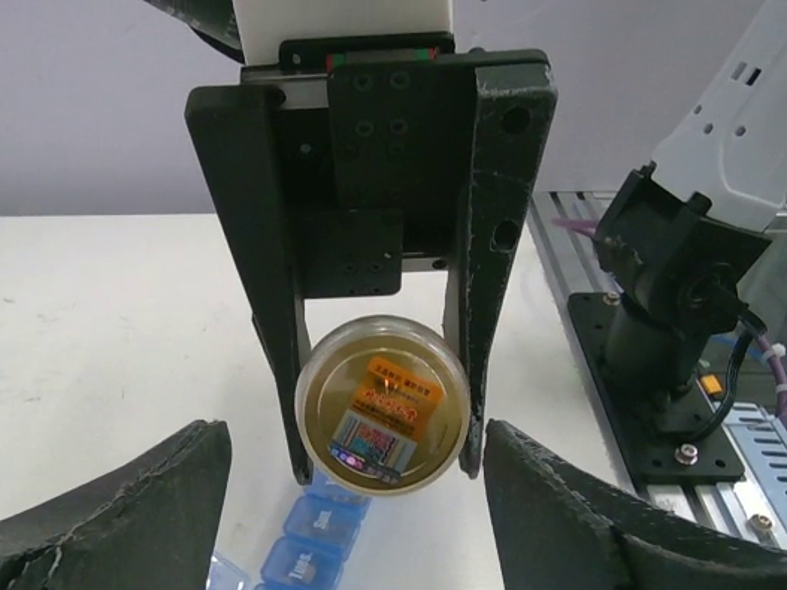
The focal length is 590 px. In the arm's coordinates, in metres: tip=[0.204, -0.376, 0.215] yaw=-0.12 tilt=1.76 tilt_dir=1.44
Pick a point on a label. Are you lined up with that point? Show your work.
Label: pixel (377, 436)
Going straight down, the gripper lands at: (353, 435)
Offset right in the picture ~ 0.006 m
Offset up in the picture ~ -0.009 m
Picture right, in the arm's axes = (cos(yaw), sin(yaw)) = (cos(-0.12), sin(-0.12)) = (0.993, -0.120)
Picture up, in the arm's axes = (-sin(yaw), cos(yaw)) = (0.120, 0.993)
Move = offset right * picture right + offset up * picture up = 0.006 * (0.993, -0.120) + (-0.009) * (0.120, 0.993) = (0.005, -0.010) m
Goal = tip + move = (0.204, -0.376) + (0.005, -0.010) = (0.209, -0.386) m
Distance to move = sqrt(0.005**2 + (-0.010)**2) = 0.011 m
Lined up (within 0.02 m)? 0.011 < 0.02, so yes
